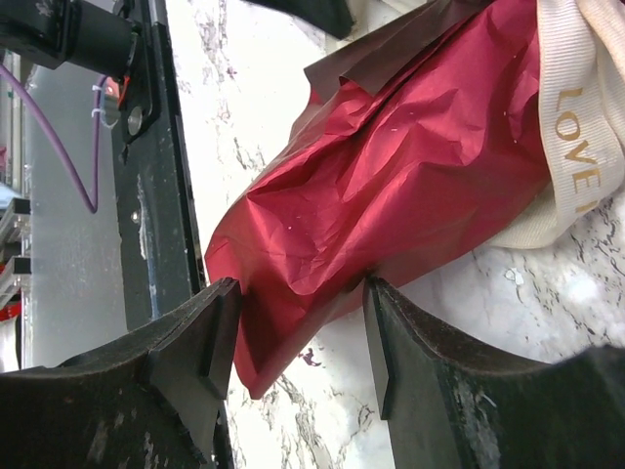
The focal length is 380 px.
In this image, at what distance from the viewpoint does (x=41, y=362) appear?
0.590m

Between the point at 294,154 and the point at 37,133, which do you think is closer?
the point at 294,154

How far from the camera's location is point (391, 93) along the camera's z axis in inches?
5.05

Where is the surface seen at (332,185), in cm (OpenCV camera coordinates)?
(0.6, -1.9, 13.8)

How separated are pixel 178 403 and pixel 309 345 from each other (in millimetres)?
145

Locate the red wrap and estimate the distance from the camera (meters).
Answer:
(410, 176), 0.118 meters

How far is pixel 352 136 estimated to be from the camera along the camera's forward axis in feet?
0.437

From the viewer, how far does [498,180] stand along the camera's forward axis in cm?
12.5

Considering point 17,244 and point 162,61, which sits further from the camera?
point 17,244

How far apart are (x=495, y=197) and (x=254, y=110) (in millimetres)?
196

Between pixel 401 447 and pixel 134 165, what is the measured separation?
403 mm

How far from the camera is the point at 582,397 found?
0.033 m

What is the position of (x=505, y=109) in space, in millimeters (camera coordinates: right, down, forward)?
(59, -40, 118)

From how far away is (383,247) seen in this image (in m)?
0.128

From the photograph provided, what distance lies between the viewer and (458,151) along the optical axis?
0.118 meters

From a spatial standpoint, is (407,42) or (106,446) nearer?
(106,446)

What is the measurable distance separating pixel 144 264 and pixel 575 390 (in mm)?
392

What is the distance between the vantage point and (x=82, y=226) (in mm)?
508
